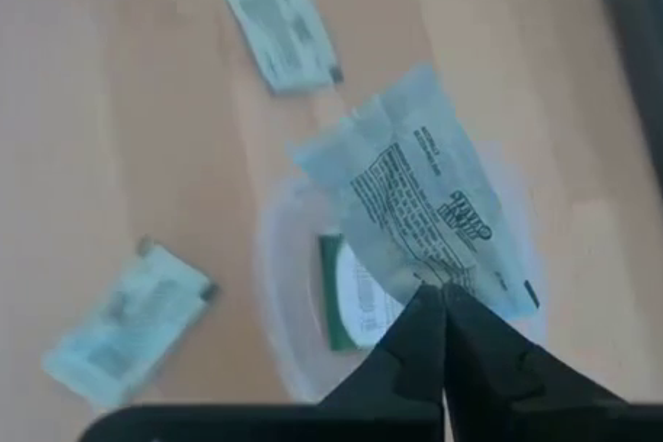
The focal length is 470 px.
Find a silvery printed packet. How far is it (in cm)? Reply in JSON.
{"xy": [272, 5], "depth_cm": 20.1}
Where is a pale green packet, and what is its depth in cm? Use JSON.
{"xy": [103, 360], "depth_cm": 17.2}
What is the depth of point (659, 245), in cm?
22.3
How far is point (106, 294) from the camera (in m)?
0.175
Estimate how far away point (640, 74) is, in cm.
22.6
